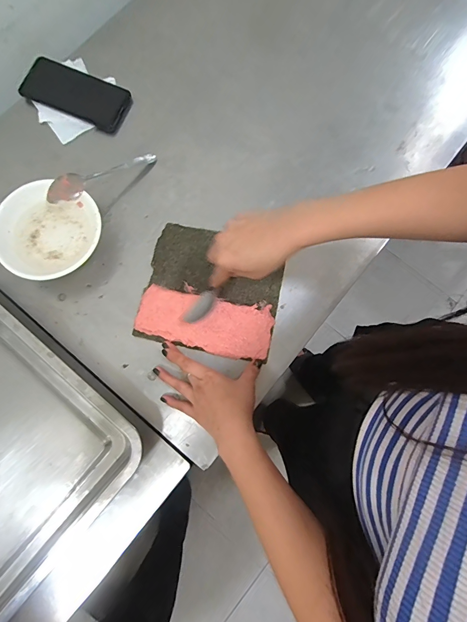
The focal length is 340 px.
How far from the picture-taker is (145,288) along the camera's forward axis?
19.88 inches

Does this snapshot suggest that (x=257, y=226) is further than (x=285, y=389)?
No

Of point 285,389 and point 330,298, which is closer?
point 330,298

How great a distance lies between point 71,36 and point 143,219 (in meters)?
0.37

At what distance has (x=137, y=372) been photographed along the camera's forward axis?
47.9 centimetres

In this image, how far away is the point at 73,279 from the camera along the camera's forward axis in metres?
0.51

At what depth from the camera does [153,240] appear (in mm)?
521

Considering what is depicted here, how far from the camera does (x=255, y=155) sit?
561 millimetres

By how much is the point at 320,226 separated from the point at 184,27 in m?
0.51

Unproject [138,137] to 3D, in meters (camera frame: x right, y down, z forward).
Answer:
(-0.155, -0.281, 0.557)

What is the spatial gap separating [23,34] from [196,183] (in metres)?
0.38

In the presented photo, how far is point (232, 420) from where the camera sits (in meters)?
0.38

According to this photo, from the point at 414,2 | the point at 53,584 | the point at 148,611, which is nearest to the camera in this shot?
the point at 53,584

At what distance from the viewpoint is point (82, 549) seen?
43.2 cm

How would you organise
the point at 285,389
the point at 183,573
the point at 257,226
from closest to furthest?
the point at 257,226, the point at 183,573, the point at 285,389

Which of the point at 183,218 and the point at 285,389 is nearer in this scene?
the point at 183,218

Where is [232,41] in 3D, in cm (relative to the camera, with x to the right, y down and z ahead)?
(-0.2, -46.8, 59.8)

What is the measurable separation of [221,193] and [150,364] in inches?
11.37

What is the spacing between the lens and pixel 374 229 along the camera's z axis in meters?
0.33

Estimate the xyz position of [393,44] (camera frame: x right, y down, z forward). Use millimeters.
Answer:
(281, -468, 603)

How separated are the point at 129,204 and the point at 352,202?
347 mm

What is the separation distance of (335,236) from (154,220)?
0.31 metres

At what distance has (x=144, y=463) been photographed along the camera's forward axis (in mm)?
469
